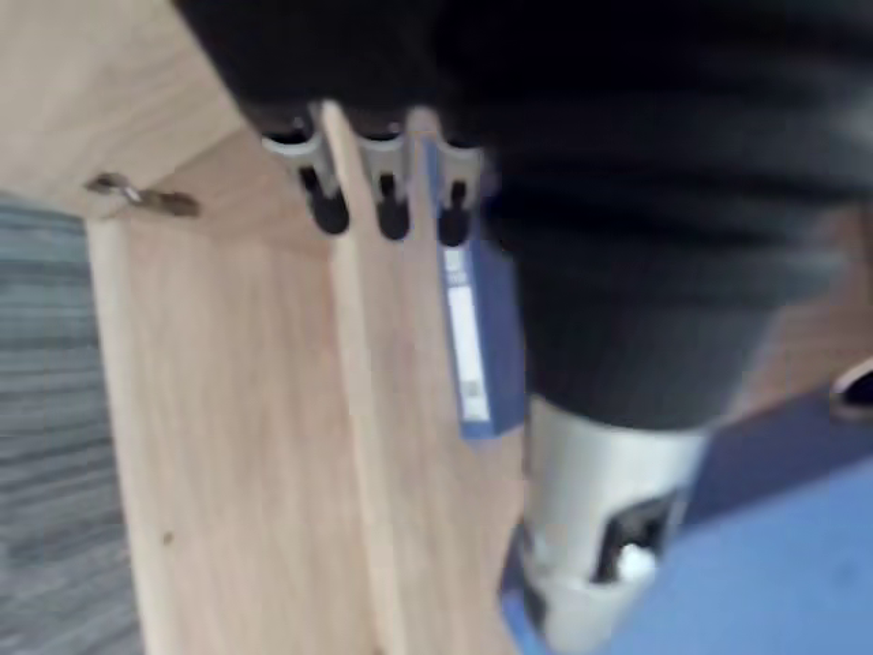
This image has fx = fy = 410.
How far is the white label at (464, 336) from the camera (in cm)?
39.2
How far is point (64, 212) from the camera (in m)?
0.52
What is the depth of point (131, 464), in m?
0.52
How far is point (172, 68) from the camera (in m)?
0.28
